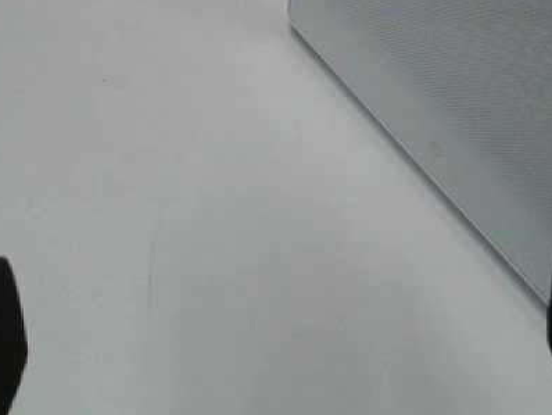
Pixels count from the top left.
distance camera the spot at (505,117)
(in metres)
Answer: 0.358 m
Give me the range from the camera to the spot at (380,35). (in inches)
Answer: 16.8 in
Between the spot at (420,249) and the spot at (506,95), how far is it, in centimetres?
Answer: 11.5 cm
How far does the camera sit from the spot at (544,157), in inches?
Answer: 13.6 in
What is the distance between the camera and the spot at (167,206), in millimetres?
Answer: 434 mm
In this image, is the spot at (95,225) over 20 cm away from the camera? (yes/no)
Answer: yes
